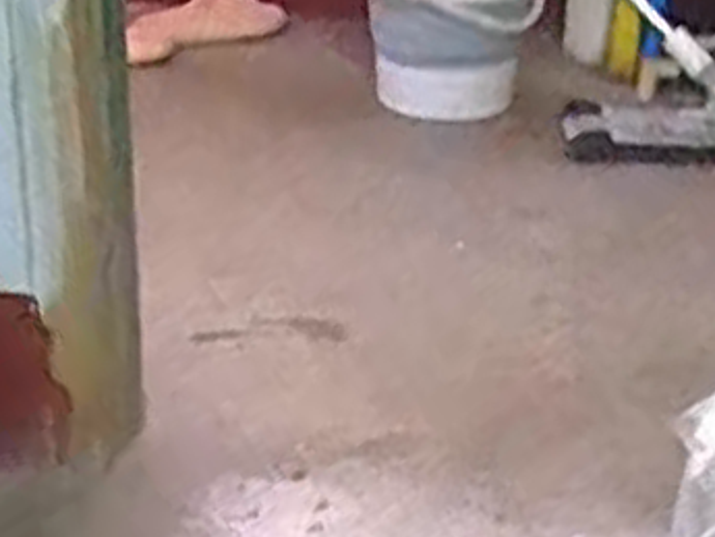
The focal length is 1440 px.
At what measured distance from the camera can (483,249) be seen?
1468 millimetres

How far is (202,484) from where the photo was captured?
3.646ft

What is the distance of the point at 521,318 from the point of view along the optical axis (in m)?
1.34

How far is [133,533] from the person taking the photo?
1.05 metres

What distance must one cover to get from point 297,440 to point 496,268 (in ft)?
1.17

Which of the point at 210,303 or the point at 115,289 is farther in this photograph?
the point at 210,303

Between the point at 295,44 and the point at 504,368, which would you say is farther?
the point at 295,44

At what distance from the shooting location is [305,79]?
1904 millimetres

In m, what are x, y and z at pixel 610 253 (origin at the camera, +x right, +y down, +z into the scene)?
(0.254, -0.015, 1.440)

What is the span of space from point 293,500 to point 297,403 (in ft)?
0.40

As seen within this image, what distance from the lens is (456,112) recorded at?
178.8cm

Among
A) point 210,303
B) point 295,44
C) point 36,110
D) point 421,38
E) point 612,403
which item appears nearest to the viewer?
point 36,110

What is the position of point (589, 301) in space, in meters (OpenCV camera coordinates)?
(0.221, 0.032, 1.361)

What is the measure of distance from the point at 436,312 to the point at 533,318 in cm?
9.1

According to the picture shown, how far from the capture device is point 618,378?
123.7 centimetres

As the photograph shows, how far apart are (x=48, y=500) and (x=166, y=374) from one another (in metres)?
0.19

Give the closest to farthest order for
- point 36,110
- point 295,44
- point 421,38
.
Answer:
point 36,110
point 421,38
point 295,44

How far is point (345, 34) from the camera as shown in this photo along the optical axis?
2.02 metres

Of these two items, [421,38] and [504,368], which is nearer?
[504,368]

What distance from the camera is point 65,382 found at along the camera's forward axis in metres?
1.08

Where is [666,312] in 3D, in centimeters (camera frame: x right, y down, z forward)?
(28.4, 4.0, 131.5)

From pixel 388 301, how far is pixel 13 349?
16.25 inches

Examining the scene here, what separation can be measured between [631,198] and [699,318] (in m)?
0.29
